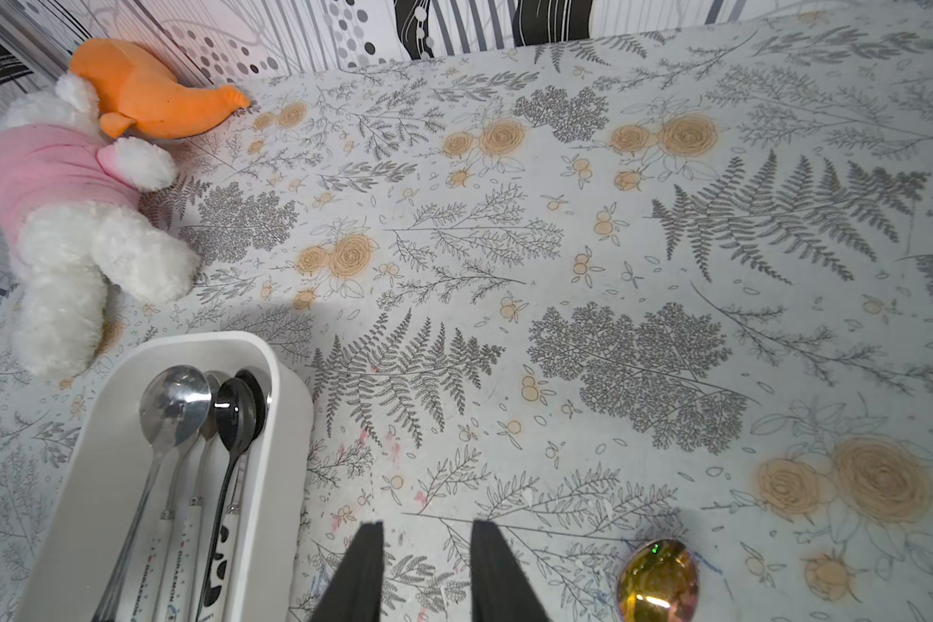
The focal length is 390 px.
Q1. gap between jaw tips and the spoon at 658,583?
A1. 16.9 centimeters

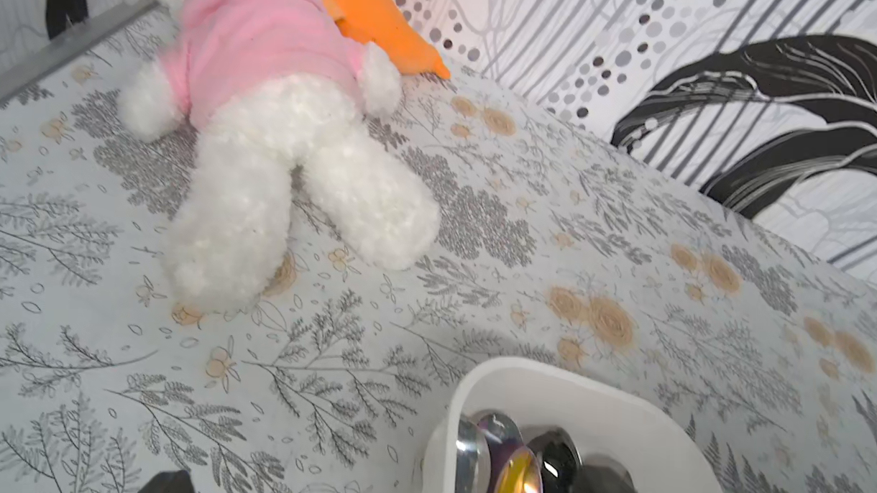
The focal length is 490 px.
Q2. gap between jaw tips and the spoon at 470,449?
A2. 19.9 centimeters

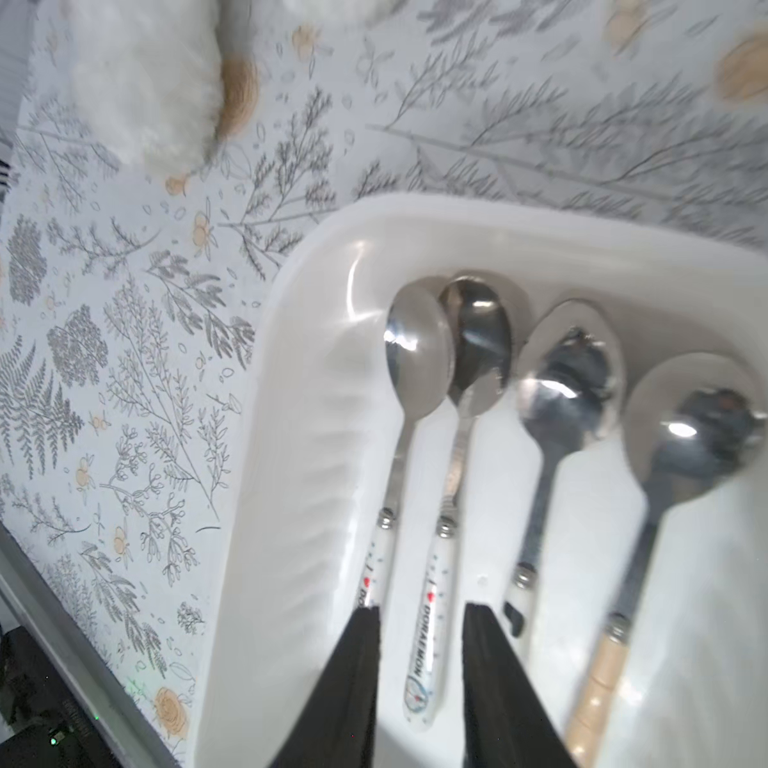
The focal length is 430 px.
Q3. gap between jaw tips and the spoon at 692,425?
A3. 9.3 centimeters

